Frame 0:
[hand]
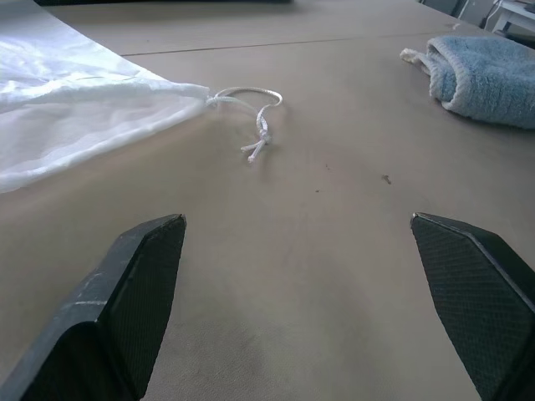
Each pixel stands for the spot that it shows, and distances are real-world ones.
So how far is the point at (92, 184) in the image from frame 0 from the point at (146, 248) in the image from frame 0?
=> 4.1 in
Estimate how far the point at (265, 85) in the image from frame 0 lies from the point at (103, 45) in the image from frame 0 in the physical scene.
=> 5.0 in
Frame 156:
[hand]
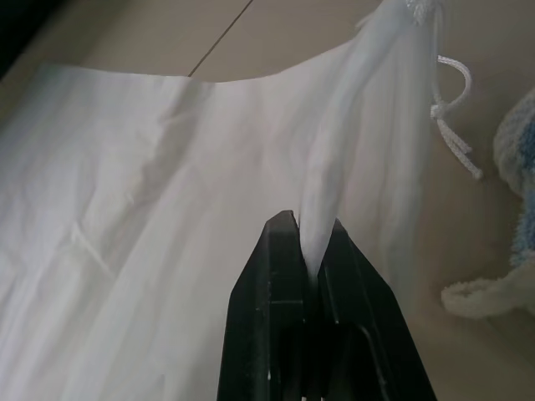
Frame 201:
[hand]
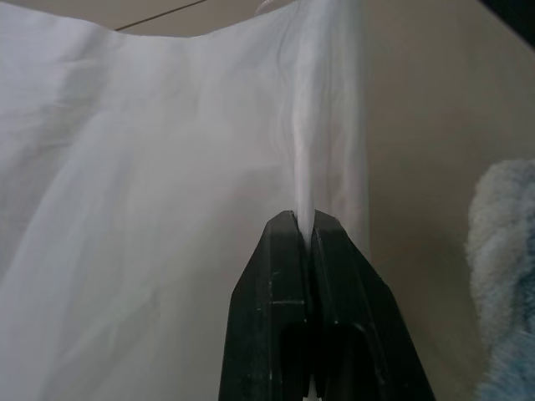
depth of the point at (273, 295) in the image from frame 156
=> 2.4 in
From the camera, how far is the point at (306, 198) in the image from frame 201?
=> 3.3 in
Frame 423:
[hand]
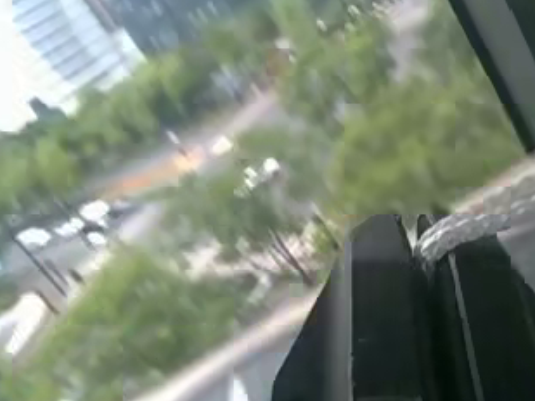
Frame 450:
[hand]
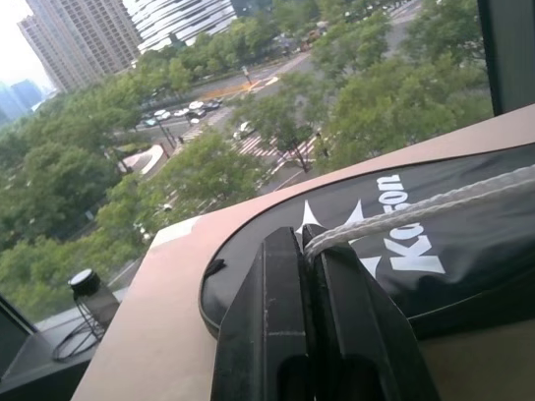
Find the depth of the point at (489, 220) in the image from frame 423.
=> 3.3 in
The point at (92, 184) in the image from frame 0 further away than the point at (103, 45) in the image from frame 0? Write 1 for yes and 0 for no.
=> 0
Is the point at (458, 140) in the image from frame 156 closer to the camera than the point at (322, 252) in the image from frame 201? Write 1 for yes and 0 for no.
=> 0
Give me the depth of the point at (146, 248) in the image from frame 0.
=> 2.8 in
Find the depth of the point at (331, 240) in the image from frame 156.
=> 2.7 in
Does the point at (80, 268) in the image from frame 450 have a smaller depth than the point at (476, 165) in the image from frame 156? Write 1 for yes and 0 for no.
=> 0
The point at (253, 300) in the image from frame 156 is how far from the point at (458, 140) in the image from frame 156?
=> 5.3 in
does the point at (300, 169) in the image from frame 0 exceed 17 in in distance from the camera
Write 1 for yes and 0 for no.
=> 0
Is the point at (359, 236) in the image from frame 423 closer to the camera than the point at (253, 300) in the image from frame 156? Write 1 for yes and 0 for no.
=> 0
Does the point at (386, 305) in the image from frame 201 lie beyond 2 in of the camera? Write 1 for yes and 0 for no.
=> 1
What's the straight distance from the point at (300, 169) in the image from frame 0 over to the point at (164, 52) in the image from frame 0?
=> 6.2 in
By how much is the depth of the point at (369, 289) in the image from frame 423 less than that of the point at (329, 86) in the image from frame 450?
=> 33.3 in
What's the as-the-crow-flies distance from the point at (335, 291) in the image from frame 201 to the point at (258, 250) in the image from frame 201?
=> 0.7 in
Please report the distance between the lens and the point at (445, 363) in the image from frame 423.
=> 3.0 in
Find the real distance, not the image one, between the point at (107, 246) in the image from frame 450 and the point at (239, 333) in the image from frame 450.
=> 41.0 in
